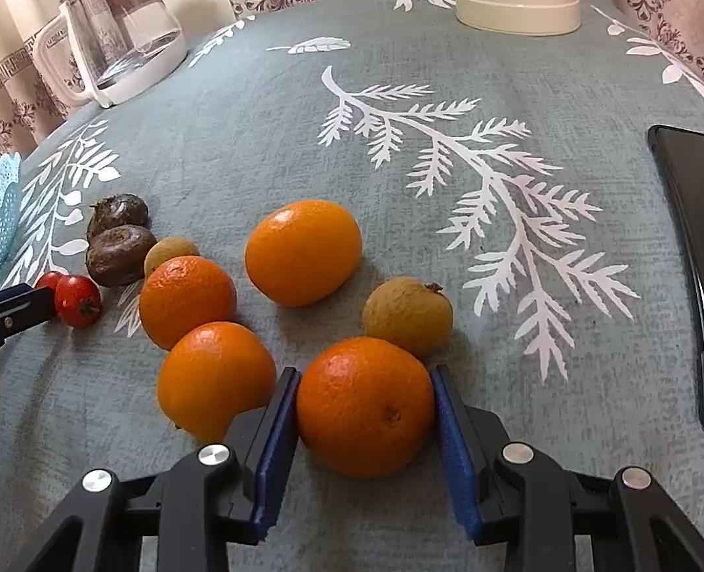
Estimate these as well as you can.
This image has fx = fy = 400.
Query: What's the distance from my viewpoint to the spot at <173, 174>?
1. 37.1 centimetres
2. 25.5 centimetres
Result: 2
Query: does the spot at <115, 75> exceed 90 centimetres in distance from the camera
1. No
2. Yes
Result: 1
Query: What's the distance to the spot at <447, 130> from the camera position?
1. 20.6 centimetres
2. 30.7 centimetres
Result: 1
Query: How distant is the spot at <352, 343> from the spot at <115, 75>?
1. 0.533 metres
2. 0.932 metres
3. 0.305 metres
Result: 1
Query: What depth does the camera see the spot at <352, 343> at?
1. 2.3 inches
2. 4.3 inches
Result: 2
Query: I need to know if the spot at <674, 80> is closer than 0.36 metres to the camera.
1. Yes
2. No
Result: 1
